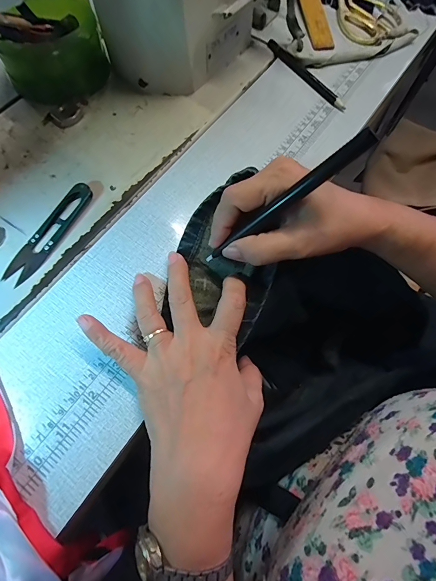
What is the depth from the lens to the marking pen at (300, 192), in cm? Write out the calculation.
Edge pixels: (213, 258), (374, 132)
Actual span across the line of sight ≈ 13.9 cm
Span in pixels = √((374 − 213)² + (258 − 132)²) = 204 px
Focal length ≈ 320 px
Distance from the camera = focal length × actual span ÷ span in pixels = 320 × 13.9 ÷ 204 = 21.8 cm
